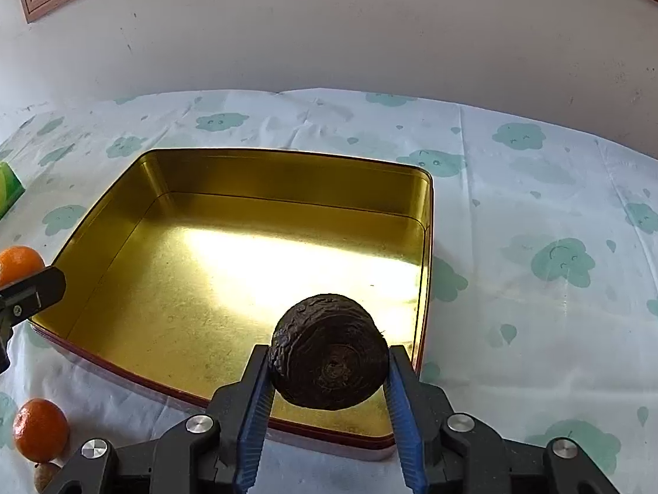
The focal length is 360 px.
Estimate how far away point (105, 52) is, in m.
0.55
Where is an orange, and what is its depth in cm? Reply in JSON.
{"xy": [39, 427], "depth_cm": 14.2}
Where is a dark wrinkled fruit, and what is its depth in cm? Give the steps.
Position in the image: (329, 353)
Endpoints: (268, 352), (388, 352)
Size in the image = 388 - 268 = 120 px
True size ≈ 3.7 cm
Distance = focal length * true size / size in the image = 360 * 3.7 / 120 = 11.1 cm
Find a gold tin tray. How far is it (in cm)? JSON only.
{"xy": [182, 268], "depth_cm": 24.9}
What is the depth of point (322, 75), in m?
0.52
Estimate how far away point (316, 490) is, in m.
0.15
